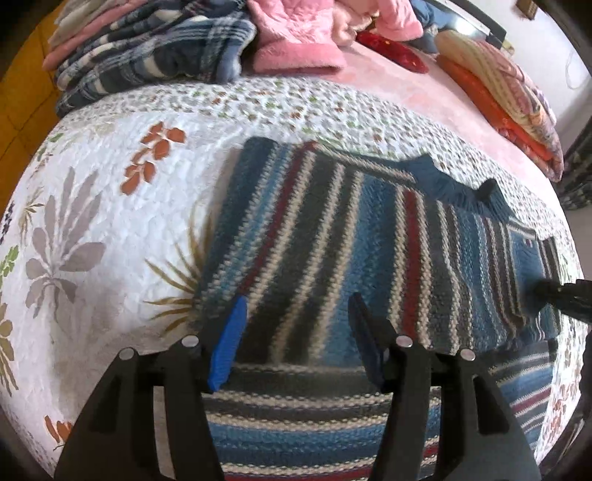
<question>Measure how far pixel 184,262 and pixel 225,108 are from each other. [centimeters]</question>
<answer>~18.8 centimeters.</answer>
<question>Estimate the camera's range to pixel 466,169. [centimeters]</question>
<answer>~26.4 centimeters.</answer>
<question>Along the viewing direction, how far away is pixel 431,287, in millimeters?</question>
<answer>~145 millimeters.</answer>
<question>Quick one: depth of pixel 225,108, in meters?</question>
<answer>~0.226 meters.</answer>
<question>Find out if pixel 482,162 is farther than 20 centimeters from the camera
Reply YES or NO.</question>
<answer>YES.</answer>
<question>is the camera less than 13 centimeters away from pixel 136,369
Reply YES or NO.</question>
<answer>YES.</answer>
